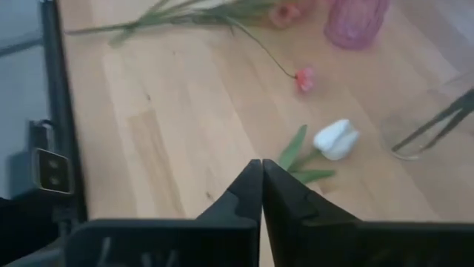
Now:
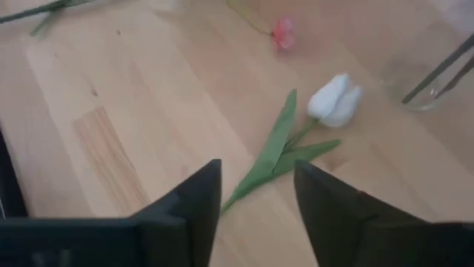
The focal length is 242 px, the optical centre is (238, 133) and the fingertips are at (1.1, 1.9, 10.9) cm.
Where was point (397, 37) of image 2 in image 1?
[397, 95]
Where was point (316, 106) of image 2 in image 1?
[319, 141]
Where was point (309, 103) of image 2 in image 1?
[315, 137]
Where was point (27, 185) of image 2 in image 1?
[86, 158]
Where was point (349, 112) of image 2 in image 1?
[346, 150]
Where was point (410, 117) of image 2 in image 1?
[397, 163]
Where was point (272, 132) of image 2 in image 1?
[282, 154]
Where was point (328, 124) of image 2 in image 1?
[327, 157]
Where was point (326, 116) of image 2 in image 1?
[327, 150]
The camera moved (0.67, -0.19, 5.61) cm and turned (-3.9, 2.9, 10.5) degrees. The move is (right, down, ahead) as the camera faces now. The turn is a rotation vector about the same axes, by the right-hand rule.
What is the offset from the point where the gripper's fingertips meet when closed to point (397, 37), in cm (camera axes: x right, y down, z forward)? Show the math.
Same point in image 1: (397, 95)
Lens distortion: small
Without the rotation = (397, 95) rotated by (3.9, -2.9, -10.5) degrees = (372, 52)
Parallax in x = 372 − 397 = -25 px
Pixels from centre = 372 − 238 = 134 px
Depth = (focal length × move right − pixels from centre × move ahead) / parallax = (242 × 0.67 − 134 × 5.61) / (-25) = (162.14 − 751.74) / (-25) = -589.6 / (-25) = 23.6 cm
Right of the camera = (x − centre x) × depth / focal length = (397 − 238) × 23.6 / 242 = 15.5 cm
Down from the camera = (y − centre y) × depth / focal length = (37 − 133) × 23.6 / 242 = -9.4 cm
From the fingertips = (right, down, depth) − fingertips = (15.5, -9.4, 23.6) − (1.1, 1.9, 10.9) = (14.4, -11.3, 12.7) cm
Between the fingers? no
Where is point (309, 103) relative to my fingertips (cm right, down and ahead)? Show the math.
Same point in image 1: (315, 137)
Lens distortion: small
Without the rotation = (315, 137) rotated by (3.9, -2.9, -10.5) degrees = (300, 108)
Parallax in x = 300 − 309 = -9 px, too small to triangulate
Estimated depth ≈ 19.8 cm
Right of the camera = (x − centre x) × depth / focal length = (309 − 238) × 19.8 / 242 = 5.8 cm
Down from the camera = (y − centre y) × depth / focal length = (103 − 133) × 19.8 / 242 = -2.5 cm
From the fingertips = (right, down, depth) − fingertips = (5.8, -2.5, 19.8) − (1.1, 1.9, 10.9) = (4.7, -4.4, 8.9) cm
Between the fingers? no
